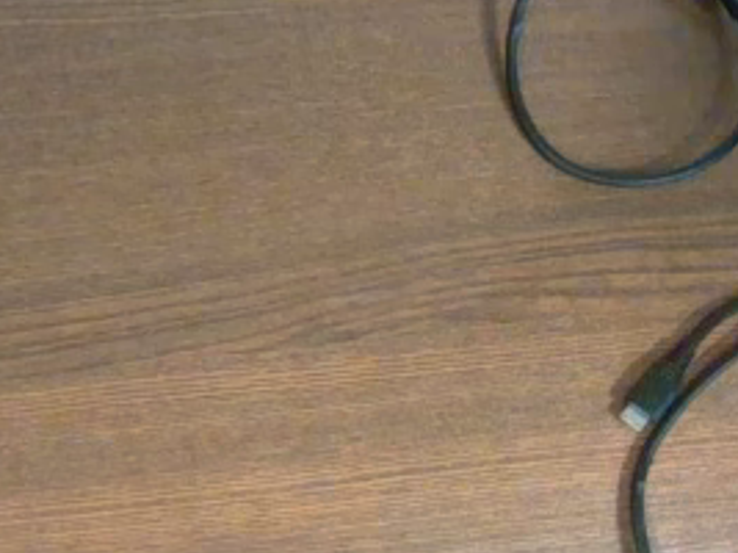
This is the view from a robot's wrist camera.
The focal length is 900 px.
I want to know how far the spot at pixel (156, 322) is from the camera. Roughly 39.9 centimetres
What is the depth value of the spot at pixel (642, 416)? Roughly 41.0 centimetres
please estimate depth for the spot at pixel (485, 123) Roughly 44.6 centimetres
